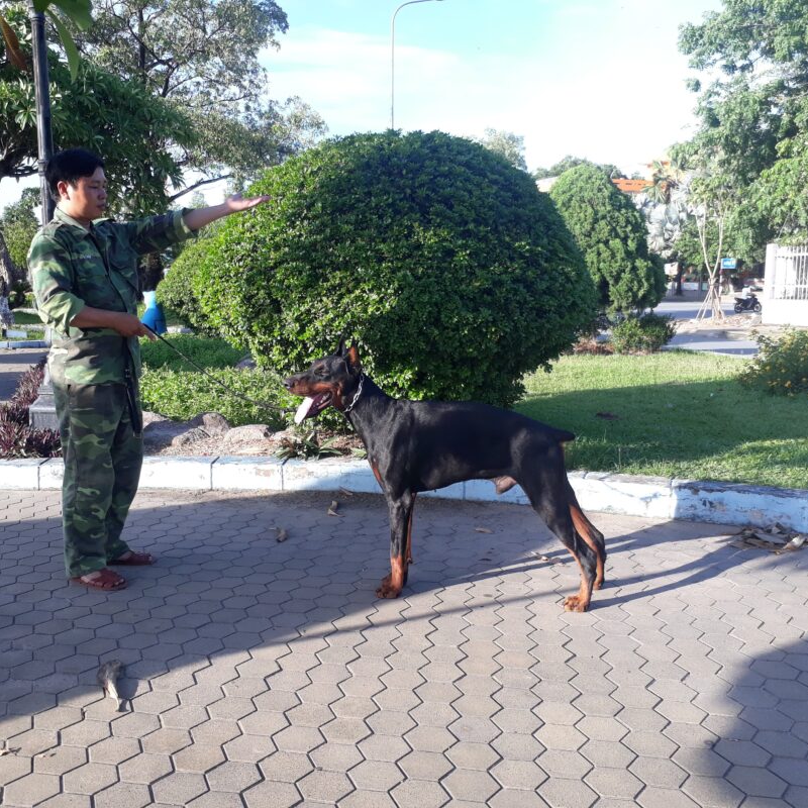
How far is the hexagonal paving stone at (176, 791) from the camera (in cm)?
197.3
